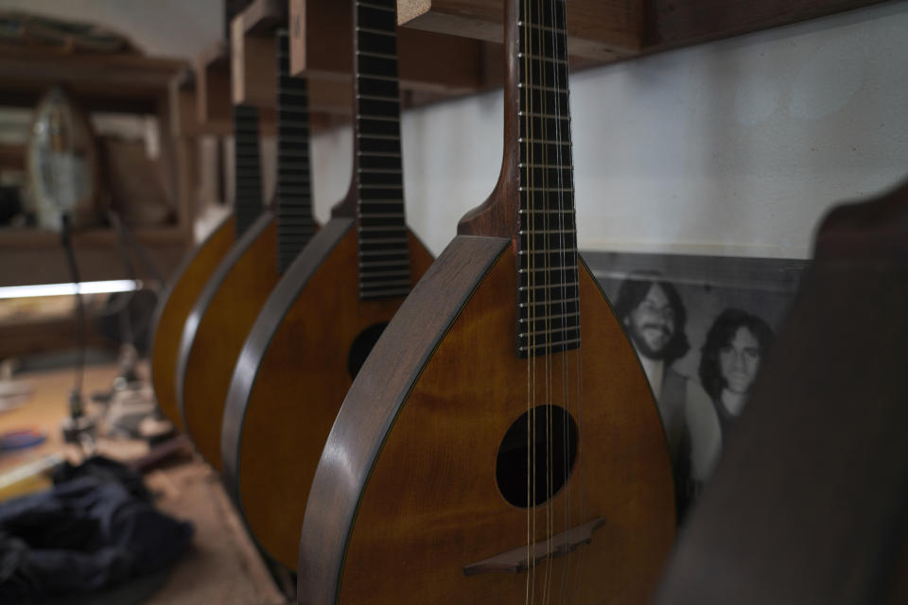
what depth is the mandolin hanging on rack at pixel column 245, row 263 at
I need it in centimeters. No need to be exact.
roughly 107 cm
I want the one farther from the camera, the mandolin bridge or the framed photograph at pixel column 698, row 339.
the framed photograph
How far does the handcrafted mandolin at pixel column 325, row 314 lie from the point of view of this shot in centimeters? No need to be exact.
roughly 86 cm
